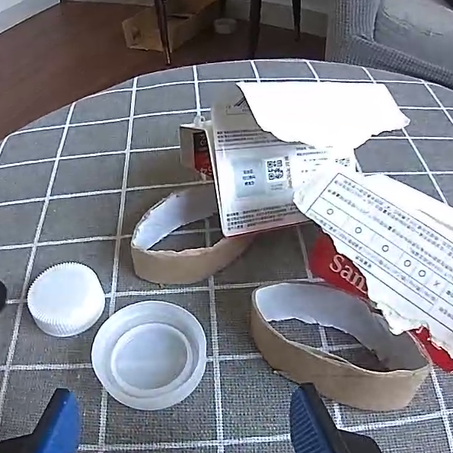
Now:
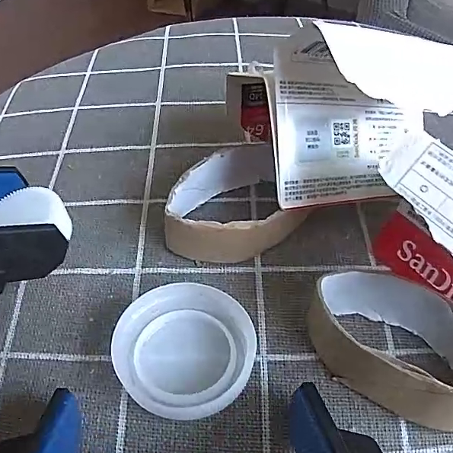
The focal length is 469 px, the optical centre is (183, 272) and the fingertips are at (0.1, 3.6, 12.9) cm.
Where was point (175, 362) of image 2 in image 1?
[143, 365]
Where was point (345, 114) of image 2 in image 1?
[277, 153]
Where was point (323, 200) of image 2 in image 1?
[263, 226]
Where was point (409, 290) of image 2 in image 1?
[339, 296]
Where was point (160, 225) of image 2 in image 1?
[129, 256]
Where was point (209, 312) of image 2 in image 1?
[171, 324]
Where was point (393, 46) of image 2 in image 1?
[310, 93]
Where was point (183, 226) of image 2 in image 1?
[147, 256]
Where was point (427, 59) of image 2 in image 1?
[341, 101]
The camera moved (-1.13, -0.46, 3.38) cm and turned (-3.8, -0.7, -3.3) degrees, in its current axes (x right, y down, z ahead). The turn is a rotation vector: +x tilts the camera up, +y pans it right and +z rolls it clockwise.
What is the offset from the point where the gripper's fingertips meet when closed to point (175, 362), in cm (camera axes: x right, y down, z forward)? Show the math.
Same point in image 1: (143, 365)
Lens distortion: small
Corrected for the turn = (143, 365) rotated by (3.8, 0.7, 3.3) degrees = (145, 331)
Disparity in y = 331 - 362 = -31 px
Pixels from centre = 331 - 272 = 59 px
Depth = (focal length * move down - pixels from centre * move ahead) / disparity = (469 * (-0.46) - 59 * 3.38) / (-31) = (-215.74 - 199.42) / (-31) = -415.16 / (-31) = 13.4 cm
Right of the camera = (x - centre x) * depth / focal length = (175 - 183) * 13.4 / 469 = -0.2 cm
Down from the camera = (y - centre y) * depth / focal length = (362 - 272) * 13.4 / 469 = 2.6 cm
Offset = (right, down, depth) - fingertips = (-0.2, 2.6, 13.4) - (0.1, 3.6, 12.9) = (-0.3, -1.0, 0.5) cm
Between the fingers? maybe
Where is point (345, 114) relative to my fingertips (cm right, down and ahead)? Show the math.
Same point in image 1: (277, 153)
Lens distortion: too large to triangulate
Estimated depth: about 14.5 cm
Right of the camera: about 5.4 cm
Down from the camera: about -5.3 cm
Offset = (right, down, depth) - fingertips = (5.4, -5.3, 14.5) - (0.1, 3.6, 12.9) = (5.3, -8.9, 1.6) cm
Between the fingers? no
